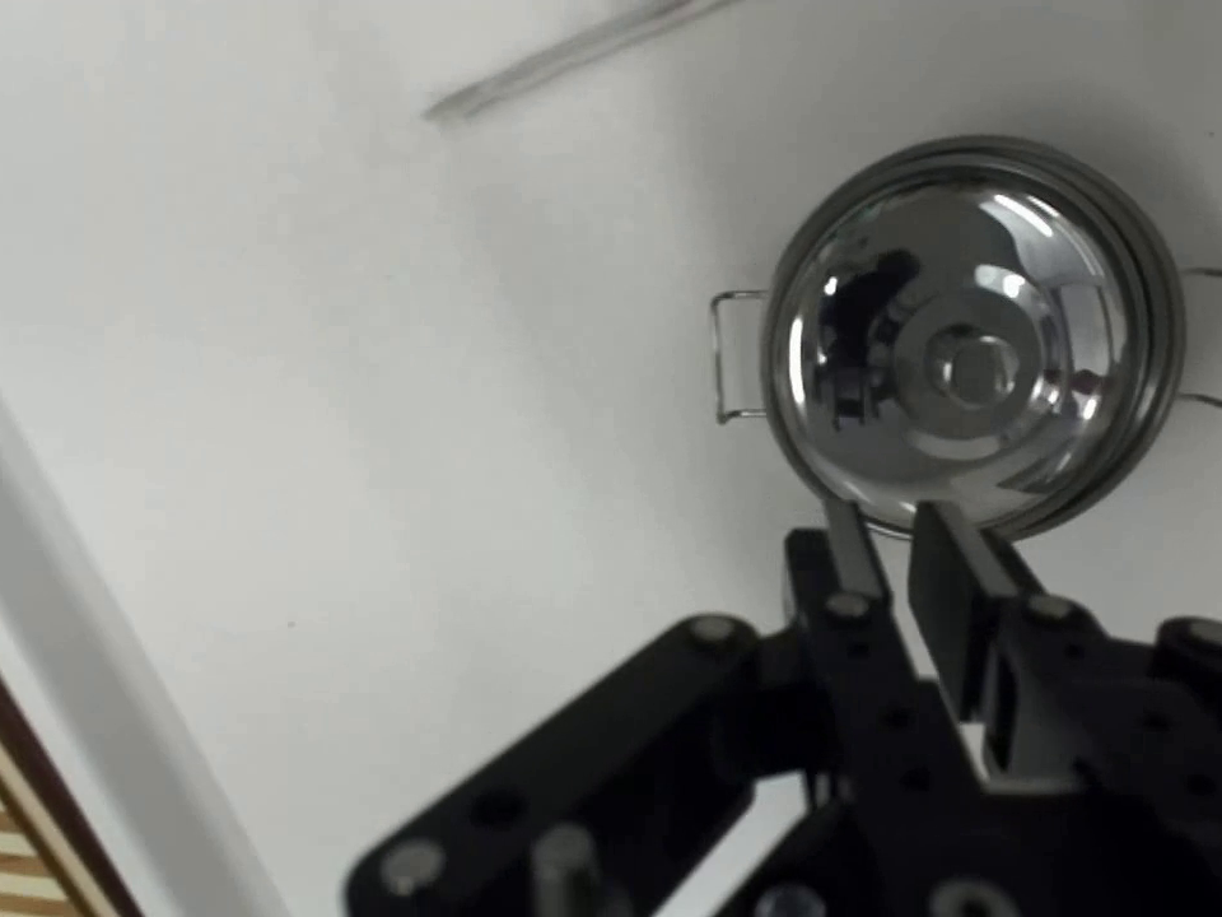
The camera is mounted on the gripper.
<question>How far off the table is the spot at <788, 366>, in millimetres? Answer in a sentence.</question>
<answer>The spot at <788, 366> is 42 millimetres above the table.</answer>
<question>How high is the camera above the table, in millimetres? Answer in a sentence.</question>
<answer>The camera is 261 millimetres above the table.</answer>
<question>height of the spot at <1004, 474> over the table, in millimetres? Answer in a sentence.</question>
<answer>Relative to the table, the height of the spot at <1004, 474> is 46 millimetres.</answer>
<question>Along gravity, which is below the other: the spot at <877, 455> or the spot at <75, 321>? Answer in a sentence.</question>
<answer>The one that's lower is the spot at <75, 321>.</answer>
